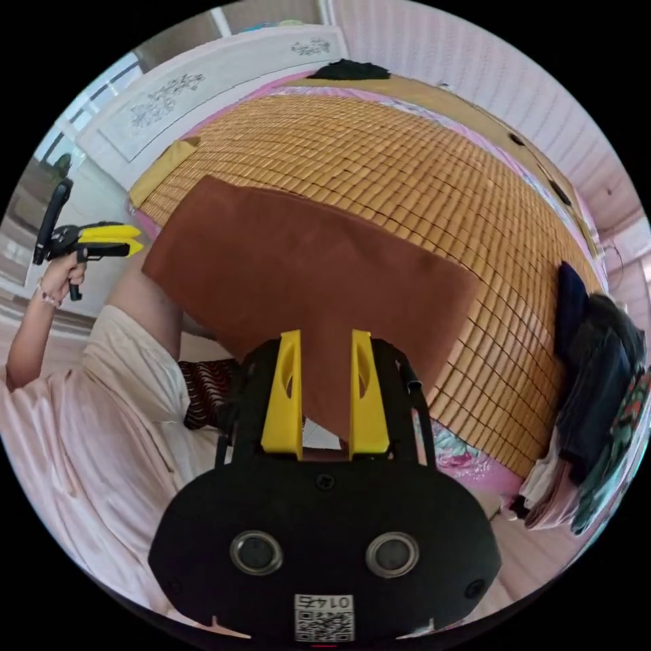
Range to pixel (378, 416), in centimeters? Approximately 6.8 cm
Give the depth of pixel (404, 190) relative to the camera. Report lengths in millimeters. Approximately 316 mm
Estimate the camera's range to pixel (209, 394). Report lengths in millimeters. Approximately 334 mm
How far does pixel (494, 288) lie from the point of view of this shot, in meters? Approximately 0.269 m
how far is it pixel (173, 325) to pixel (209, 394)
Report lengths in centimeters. Approximately 16.1 cm
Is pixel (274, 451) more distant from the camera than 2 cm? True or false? True
